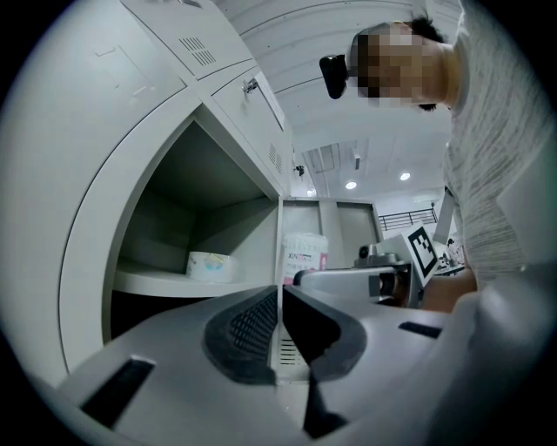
Question: Please report the distance between the lens and the point at (x=297, y=214). Use millimeters.
Answer: 308 mm

Question: How far is the point at (x=233, y=179) from the point at (x=297, y=214) in millimeters?
Answer: 167 mm

Question: ok so the point at (x=280, y=144) and the point at (x=201, y=195), which one is further away from the camera in this shot
Answer: the point at (x=280, y=144)

